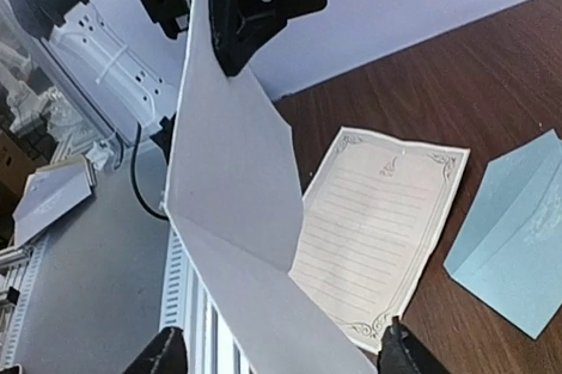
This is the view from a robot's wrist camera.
Which side edge, left or right, would the light blue envelope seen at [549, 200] leave the frame through if it took the longest horizontal path out?
(A) left (B) right
Answer: A
Swiping the light blue envelope away from the gripper: right or left, from the camera's view?
(A) left (B) right
Answer: B
